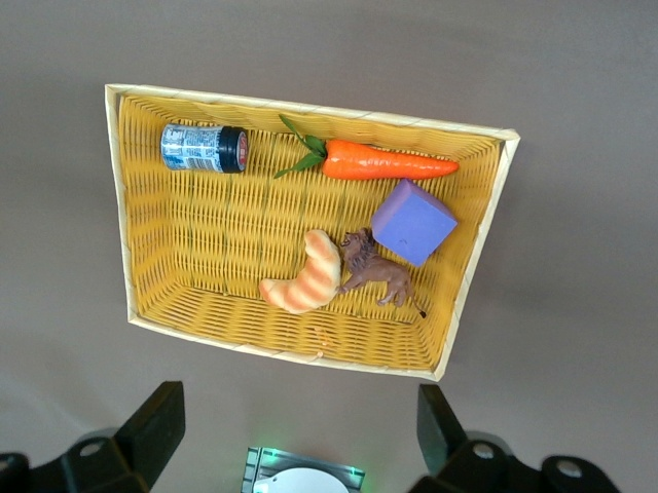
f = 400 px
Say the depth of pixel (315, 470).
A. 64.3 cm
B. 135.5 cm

A.

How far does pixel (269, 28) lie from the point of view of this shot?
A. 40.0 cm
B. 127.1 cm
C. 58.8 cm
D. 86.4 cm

A.

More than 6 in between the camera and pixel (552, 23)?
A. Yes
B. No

A.

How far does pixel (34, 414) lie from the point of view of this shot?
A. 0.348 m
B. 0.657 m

B.

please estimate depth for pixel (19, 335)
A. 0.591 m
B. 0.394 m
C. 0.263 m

A.

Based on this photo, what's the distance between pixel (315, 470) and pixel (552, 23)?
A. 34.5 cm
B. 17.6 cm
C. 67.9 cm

C.

